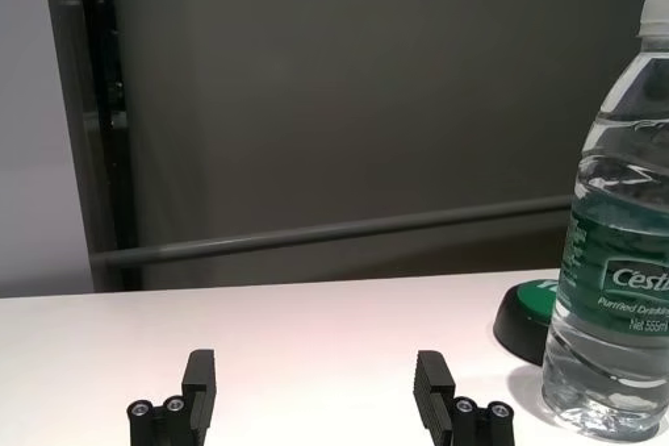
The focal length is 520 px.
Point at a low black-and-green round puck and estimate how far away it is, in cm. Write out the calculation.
Location: (525, 312)
Opposite edges: (515, 355), (530, 281)
Size in pixels = √((530 - 515)² + (355 - 281)²) = 76 px
True size ≈ 5.6 cm
Depth = focal length · true size / size in pixels = 520 · 5.6 / 76 = 38.3 cm
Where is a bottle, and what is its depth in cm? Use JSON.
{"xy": [636, 255], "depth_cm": 24.4}
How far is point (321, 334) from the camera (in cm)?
38.6
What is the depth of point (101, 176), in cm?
73.5
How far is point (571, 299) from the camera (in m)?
0.273
